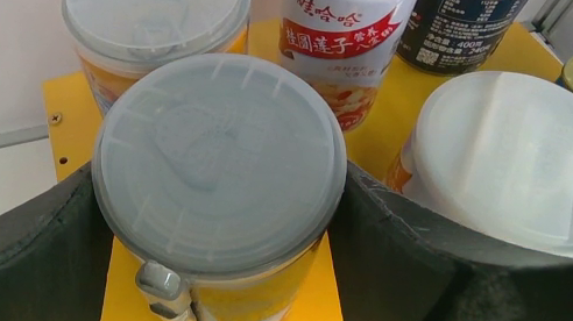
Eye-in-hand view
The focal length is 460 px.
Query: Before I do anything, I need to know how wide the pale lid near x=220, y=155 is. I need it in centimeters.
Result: The pale lid near x=220, y=155: about 6 cm.
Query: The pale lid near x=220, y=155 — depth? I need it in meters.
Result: About 0.11 m.
